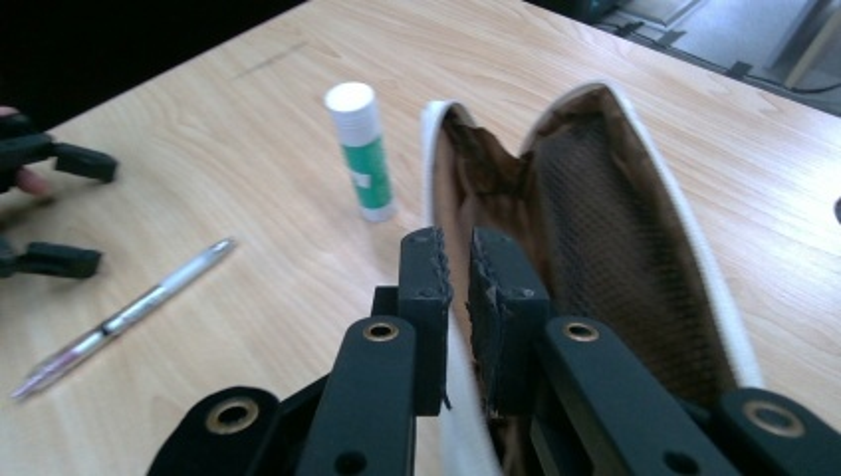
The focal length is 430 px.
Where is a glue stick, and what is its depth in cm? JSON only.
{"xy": [352, 98], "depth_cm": 23.1}
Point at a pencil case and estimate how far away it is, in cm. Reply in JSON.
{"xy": [582, 197], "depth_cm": 20.3}
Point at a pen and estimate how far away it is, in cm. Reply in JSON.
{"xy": [82, 348], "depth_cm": 25.8}
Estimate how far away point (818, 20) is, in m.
1.199
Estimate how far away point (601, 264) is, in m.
0.186
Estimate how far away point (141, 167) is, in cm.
36.3
